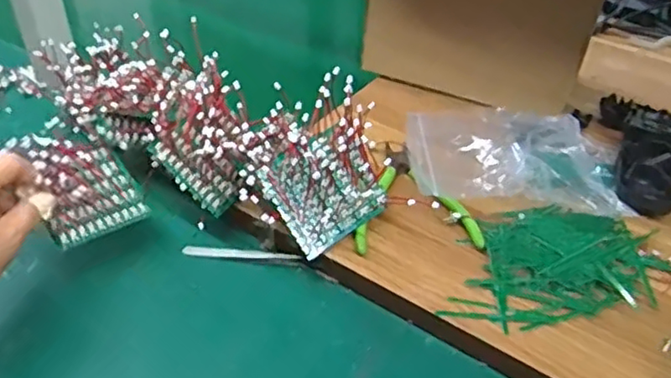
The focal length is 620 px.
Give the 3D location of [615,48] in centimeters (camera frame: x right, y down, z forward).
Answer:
(34.4, -17.2, 76.9)

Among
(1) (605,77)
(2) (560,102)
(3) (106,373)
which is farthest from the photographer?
(1) (605,77)

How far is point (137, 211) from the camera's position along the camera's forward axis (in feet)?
1.727

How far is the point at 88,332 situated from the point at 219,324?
101mm

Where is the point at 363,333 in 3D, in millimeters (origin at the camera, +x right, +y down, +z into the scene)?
(22, 111, 480)

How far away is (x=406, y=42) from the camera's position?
0.682m

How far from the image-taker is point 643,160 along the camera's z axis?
0.568 m

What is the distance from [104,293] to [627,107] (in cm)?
54.5

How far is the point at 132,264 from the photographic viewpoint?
1.737 ft

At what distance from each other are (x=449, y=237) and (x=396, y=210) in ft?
0.169

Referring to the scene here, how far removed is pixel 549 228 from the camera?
0.518 metres

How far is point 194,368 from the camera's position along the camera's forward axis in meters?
0.459

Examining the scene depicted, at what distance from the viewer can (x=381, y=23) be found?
682mm

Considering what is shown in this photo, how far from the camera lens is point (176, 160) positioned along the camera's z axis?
1.746ft

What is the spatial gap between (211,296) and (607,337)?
303 millimetres

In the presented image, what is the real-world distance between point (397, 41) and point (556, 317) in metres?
0.358

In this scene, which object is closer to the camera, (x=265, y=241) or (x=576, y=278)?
(x=576, y=278)

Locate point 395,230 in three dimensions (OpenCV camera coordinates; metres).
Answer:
(0.051, 0.035, 0.525)

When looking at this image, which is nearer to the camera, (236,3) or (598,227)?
(598,227)

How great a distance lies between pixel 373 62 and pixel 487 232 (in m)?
0.281

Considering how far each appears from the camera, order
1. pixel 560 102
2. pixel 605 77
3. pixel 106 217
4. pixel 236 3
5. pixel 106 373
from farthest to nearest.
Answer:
1. pixel 236 3
2. pixel 605 77
3. pixel 560 102
4. pixel 106 217
5. pixel 106 373

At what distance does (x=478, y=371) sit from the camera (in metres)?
0.450

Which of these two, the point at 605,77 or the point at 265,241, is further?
the point at 605,77
